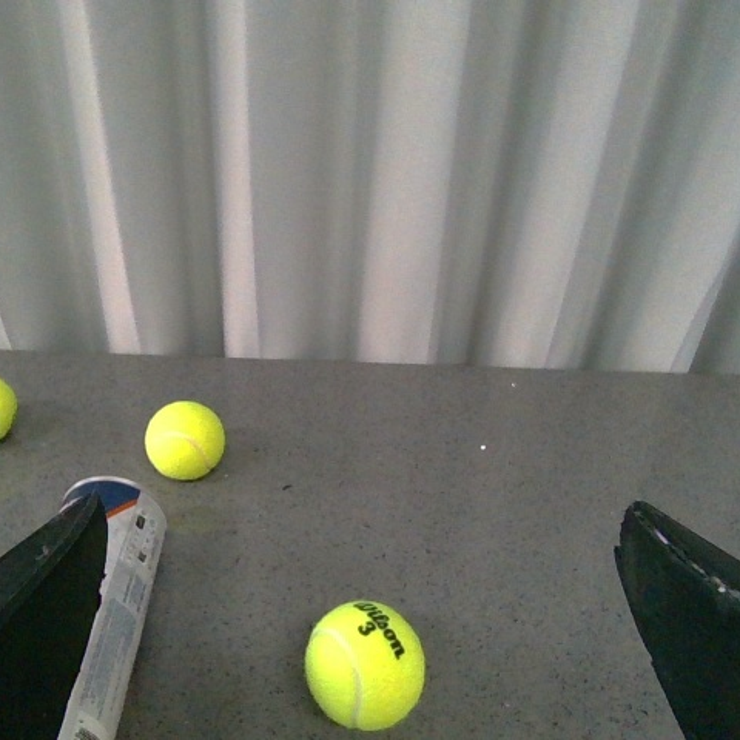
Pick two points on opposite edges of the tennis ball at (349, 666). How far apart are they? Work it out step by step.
Physical span: about 6.6 cm
Edges: (304, 666), (424, 666)
Apparent span = 424 - 304 = 120 px
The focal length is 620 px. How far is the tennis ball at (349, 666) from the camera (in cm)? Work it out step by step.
Distance = focal length * physical span / apparent span = 620 * 6.6 / 120 = 34.1 cm
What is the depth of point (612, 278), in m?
0.700
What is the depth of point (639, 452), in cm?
58.9
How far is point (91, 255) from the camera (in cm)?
69.0
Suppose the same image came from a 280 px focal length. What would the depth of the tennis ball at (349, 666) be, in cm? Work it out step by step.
Distance = focal length * physical span / apparent span = 280 * 6.6 / 120 = 15.4 cm
